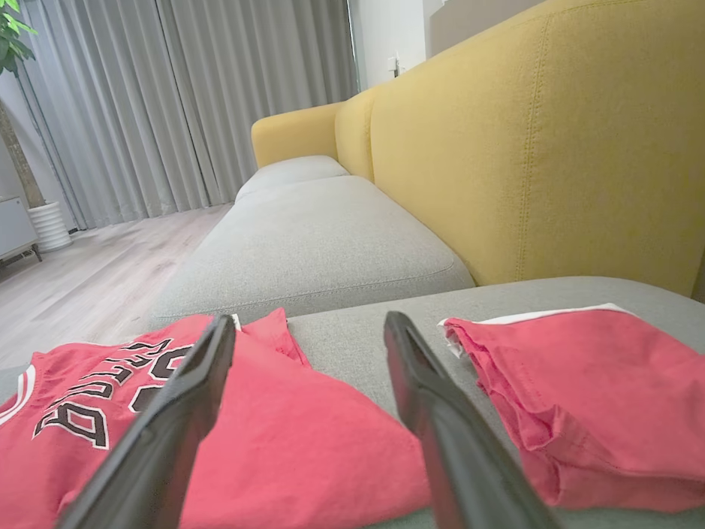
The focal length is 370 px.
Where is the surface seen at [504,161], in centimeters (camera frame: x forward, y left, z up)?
(55.0, -20.6, 14.1)

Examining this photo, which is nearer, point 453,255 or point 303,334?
point 303,334

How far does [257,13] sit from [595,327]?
368.5 centimetres

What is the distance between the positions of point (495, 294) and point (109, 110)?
385.6 centimetres

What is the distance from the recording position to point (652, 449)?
6.87 inches

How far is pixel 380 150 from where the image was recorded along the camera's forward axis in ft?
4.52

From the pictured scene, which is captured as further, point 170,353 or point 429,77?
point 429,77

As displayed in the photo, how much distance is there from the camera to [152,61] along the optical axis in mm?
3097

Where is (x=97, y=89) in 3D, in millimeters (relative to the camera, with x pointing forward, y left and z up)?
(3087, 2249, 1557)

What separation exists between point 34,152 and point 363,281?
12.871 feet

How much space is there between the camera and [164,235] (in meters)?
2.63

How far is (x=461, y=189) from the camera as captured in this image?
679 millimetres

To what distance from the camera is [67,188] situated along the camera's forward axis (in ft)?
10.74

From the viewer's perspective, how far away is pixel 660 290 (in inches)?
16.88

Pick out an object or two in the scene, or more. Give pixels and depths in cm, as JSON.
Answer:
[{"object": "yellow backrest", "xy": [537, 146], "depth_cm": 51.2}]

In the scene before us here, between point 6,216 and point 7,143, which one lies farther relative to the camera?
point 7,143

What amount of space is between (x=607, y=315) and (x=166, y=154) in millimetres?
3760

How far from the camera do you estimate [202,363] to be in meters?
0.08
